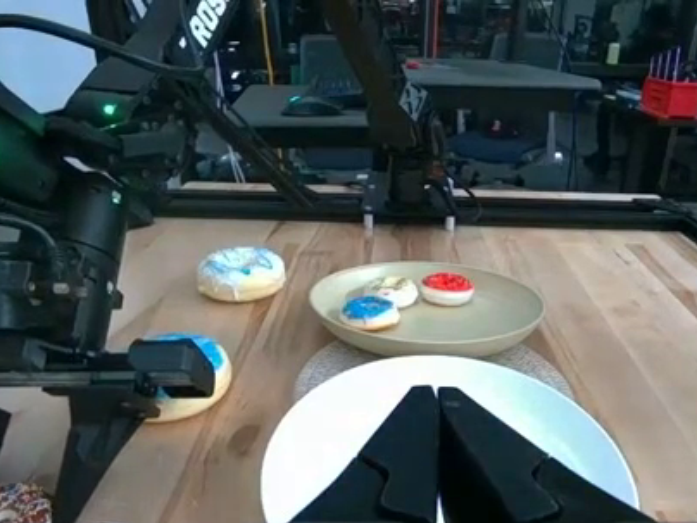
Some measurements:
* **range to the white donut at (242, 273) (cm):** 52.5
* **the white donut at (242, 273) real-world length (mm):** 80
